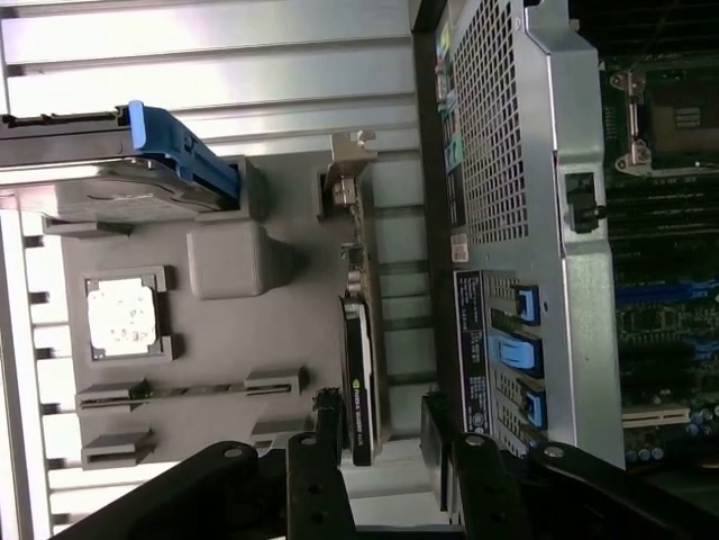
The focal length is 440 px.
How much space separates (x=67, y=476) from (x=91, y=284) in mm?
146

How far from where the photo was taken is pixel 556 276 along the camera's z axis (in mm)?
150

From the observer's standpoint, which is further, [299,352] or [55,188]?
[299,352]

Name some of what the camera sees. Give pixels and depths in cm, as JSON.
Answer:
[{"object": "CPU", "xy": [123, 316], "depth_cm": 28.9}, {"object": "blue caddy", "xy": [180, 159], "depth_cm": 17.1}, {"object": "gpu", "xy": [360, 370], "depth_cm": 23.3}]

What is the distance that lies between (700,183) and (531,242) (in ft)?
0.697

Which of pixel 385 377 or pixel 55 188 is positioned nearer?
pixel 55 188

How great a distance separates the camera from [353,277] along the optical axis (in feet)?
0.786

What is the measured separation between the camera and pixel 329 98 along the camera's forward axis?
1.015ft

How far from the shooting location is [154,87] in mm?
309

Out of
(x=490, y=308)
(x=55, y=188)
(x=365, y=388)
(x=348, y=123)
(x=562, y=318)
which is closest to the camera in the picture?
(x=562, y=318)

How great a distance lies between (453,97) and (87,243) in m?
0.261

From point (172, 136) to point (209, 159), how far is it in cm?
5.2

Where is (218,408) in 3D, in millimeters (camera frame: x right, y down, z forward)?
(-97, 92, 305)

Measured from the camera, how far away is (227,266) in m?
0.167

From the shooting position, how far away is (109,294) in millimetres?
289

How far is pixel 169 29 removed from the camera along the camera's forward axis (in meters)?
0.308

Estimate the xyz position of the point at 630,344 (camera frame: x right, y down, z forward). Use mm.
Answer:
(186, 47, 299)

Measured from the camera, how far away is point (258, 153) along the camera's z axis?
12.22 inches
